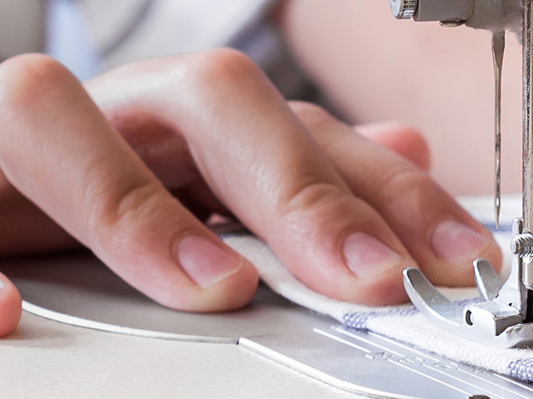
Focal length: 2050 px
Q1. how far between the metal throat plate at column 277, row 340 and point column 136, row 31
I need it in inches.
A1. 10.6

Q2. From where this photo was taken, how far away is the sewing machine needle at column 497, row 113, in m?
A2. 0.299

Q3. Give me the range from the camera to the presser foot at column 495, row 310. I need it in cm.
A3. 29.6

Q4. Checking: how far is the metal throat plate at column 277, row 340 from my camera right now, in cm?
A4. 29.9

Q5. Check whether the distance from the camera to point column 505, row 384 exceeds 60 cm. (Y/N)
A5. N.

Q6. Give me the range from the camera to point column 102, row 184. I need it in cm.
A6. 32.6

